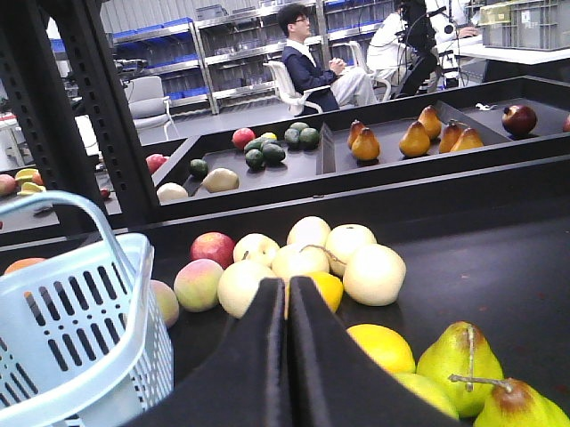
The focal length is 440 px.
Find which of the spot at x=476, y=109 and the basket at x=72, y=303 lies farther from the camera. The spot at x=476, y=109.
Say which is more distant from the camera: the spot at x=495, y=221 or the spot at x=491, y=136. The spot at x=491, y=136.
Say how far the spot at x=330, y=311 is from the basket at x=72, y=303. Approximately 50.7 cm.
Looking at this photo, what's the depth of the spot at x=147, y=210? Approximately 87.7 cm.
What's the distance to the spot at x=411, y=78 from the camera position? Approximately 242.2 cm.
what's the gap in depth from the spot at x=330, y=311 to the spot at x=477, y=224 Approximately 65.4 cm.
If you measured straight from the spot at x=147, y=210 to the spot at x=491, y=136 with a ruler, what would you get? Approximately 79.2 cm.
